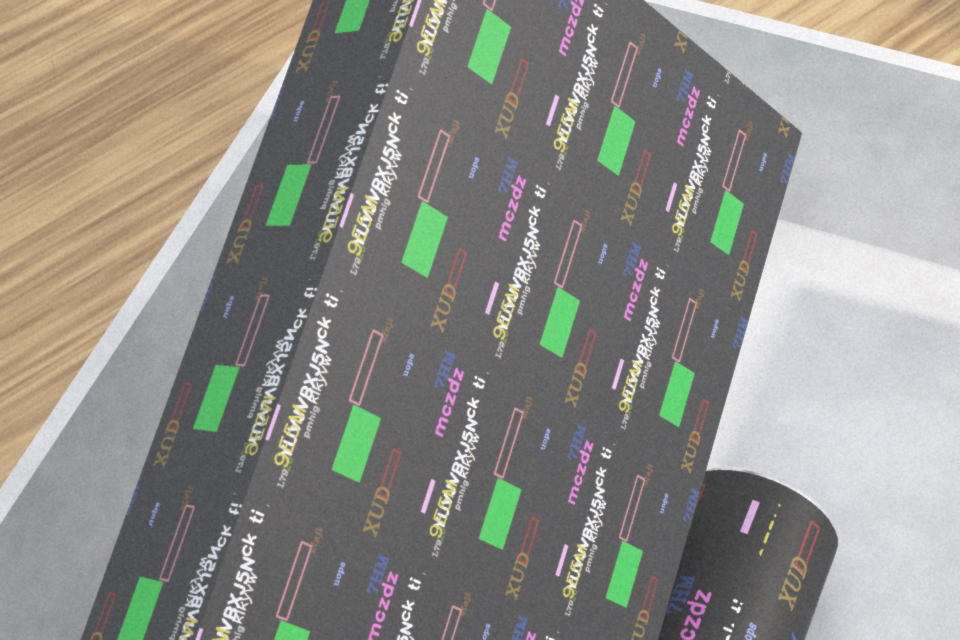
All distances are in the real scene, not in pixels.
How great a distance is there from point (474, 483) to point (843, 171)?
32.6 centimetres

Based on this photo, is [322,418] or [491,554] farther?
[491,554]

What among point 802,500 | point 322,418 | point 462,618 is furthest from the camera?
point 802,500

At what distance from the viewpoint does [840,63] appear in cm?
78.5

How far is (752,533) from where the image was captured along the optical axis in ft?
2.298

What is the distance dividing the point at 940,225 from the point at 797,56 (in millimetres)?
110

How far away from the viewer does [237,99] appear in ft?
3.113

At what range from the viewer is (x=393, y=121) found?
1.805ft

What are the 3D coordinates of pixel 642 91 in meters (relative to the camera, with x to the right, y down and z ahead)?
(0.055, -0.077, 0.628)

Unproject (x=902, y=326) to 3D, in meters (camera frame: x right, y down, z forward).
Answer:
(0.190, 0.003, 0.836)

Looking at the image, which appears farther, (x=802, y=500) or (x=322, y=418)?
(x=802, y=500)

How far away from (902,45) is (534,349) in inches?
16.94

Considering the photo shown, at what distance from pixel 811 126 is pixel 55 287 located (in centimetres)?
36.0

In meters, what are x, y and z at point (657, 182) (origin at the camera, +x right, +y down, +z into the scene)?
(0.061, -0.047, 0.635)

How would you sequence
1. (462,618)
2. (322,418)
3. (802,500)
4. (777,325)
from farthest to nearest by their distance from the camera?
(777,325)
(802,500)
(462,618)
(322,418)

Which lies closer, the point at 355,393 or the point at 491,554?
the point at 355,393

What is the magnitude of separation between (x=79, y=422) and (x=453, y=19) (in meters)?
0.231

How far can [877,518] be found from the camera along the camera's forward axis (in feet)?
2.549

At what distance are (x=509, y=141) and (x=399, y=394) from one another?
0.295 ft

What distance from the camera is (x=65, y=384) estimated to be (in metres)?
0.846

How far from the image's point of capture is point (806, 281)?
0.854m

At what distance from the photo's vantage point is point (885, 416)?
807 millimetres

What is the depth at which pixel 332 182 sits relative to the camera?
0.548 metres
